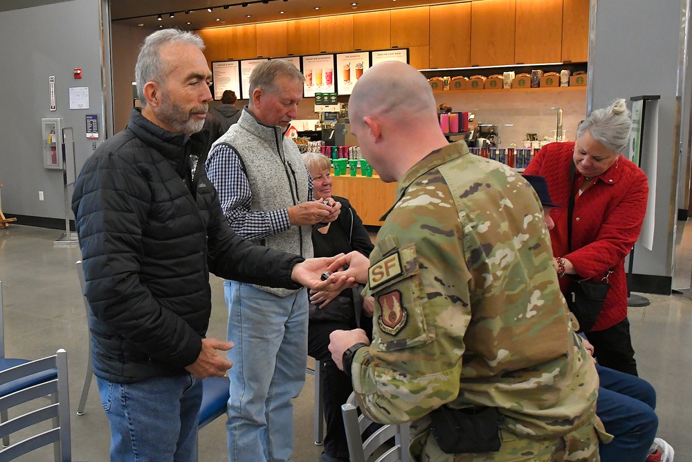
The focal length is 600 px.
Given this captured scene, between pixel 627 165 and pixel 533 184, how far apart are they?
583 millimetres

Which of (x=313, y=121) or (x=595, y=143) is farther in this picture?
(x=313, y=121)

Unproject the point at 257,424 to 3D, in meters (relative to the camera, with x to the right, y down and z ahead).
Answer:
(-0.35, 0.77, 2.38)

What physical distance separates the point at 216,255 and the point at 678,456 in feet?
8.16

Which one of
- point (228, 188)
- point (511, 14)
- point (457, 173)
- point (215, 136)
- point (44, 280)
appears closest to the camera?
point (457, 173)

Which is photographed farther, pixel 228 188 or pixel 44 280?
pixel 44 280

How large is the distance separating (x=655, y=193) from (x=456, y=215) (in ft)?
16.5

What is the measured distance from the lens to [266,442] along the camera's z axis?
97.0 inches

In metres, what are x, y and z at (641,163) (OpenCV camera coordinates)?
(2.69, -0.62, 5.45)

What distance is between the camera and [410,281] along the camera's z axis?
1.16 meters

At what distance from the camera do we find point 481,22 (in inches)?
362

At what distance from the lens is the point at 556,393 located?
4.20 feet

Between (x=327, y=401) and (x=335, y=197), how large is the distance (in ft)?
3.97

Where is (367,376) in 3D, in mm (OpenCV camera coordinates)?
(46, 309, 1273)

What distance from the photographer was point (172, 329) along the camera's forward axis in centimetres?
163

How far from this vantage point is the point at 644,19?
551 centimetres

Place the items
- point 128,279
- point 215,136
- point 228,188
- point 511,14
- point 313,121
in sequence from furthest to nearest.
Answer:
point 313,121
point 511,14
point 215,136
point 228,188
point 128,279

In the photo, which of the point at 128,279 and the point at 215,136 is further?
the point at 215,136

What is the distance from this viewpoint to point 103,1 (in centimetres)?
822

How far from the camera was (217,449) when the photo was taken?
3049 mm

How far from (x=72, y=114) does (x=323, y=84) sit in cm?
425

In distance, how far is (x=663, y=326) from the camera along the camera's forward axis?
480 cm

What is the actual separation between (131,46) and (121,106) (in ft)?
4.34
